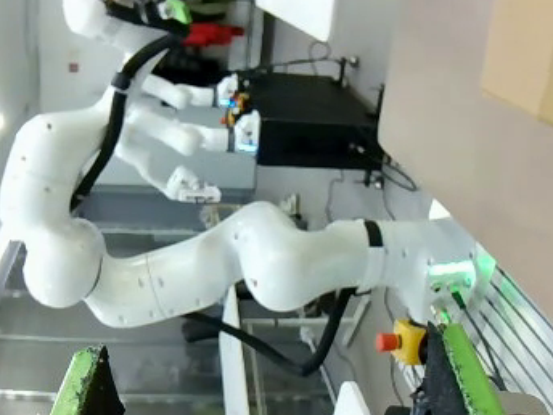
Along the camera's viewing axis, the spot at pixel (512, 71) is 466 millimetres out.
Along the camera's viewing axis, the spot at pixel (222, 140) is 2754 millimetres out.
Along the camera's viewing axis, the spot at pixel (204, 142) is 2729 millimetres out.
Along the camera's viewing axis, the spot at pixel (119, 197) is 5689 millimetres out.
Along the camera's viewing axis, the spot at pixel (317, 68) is 3893 millimetres out.
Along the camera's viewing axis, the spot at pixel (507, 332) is 831 millimetres out.
